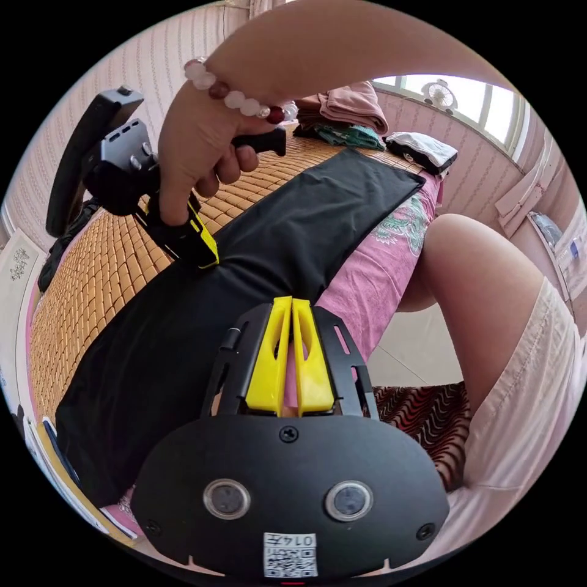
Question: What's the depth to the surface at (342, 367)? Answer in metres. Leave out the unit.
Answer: 0.075

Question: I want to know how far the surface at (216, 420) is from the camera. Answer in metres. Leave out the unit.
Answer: 0.047

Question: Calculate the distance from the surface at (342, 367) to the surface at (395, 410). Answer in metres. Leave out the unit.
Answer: 0.395

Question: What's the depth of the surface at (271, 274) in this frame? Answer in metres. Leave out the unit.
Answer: 0.197

